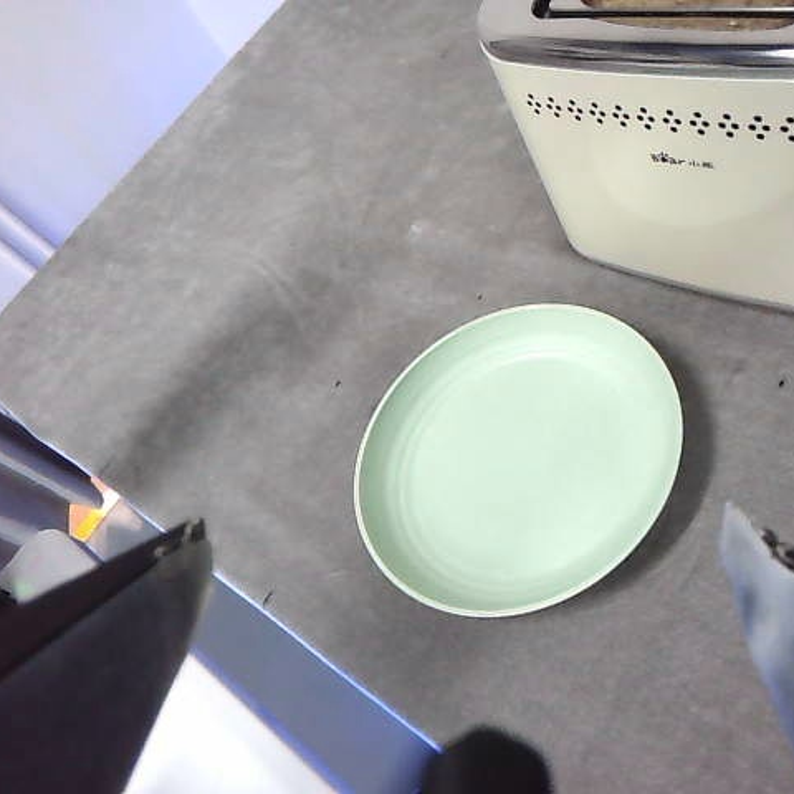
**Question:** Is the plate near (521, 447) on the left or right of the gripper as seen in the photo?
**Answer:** right

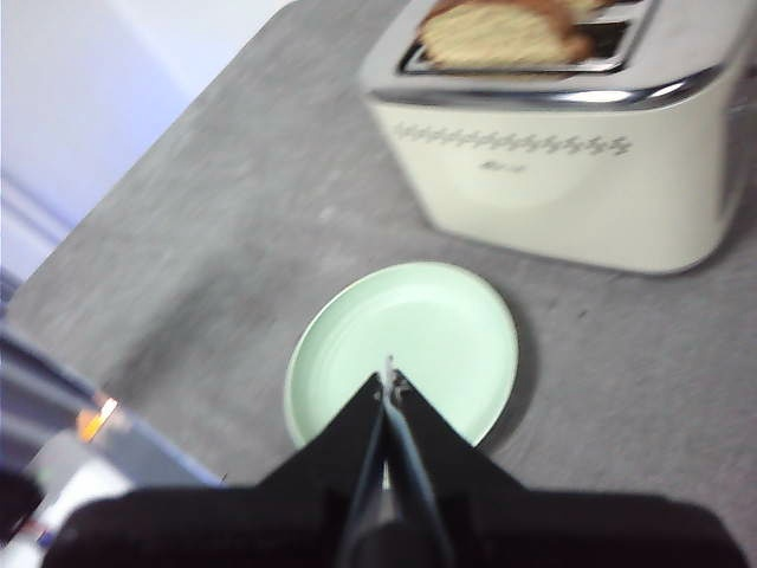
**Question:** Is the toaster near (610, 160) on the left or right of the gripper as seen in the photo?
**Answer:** right

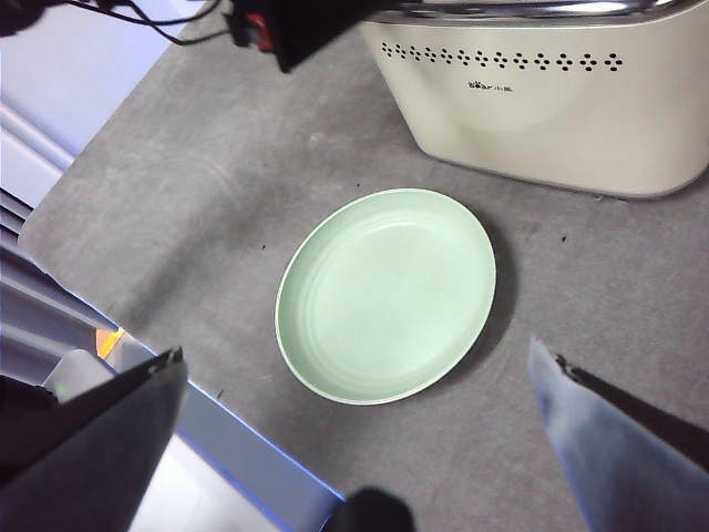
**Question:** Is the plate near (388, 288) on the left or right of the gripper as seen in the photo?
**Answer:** right

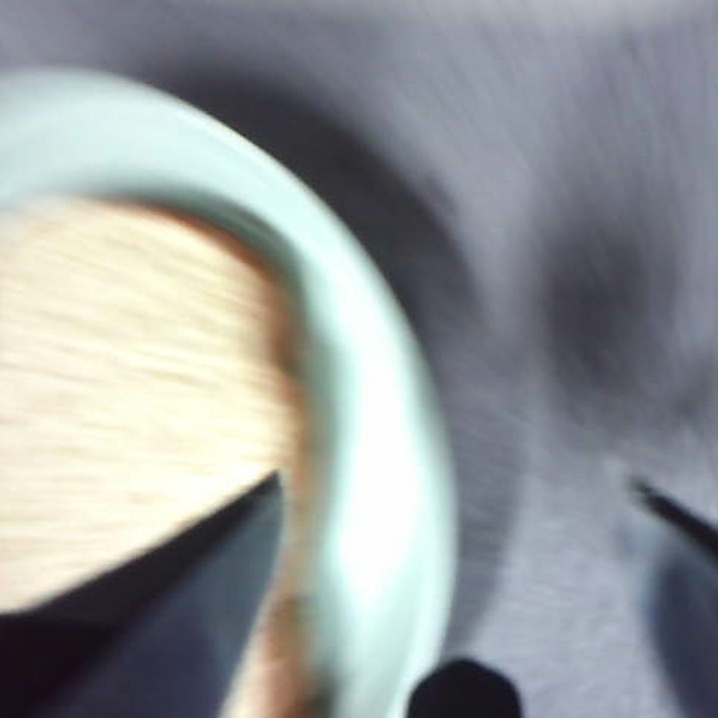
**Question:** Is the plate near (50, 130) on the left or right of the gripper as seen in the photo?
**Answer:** left

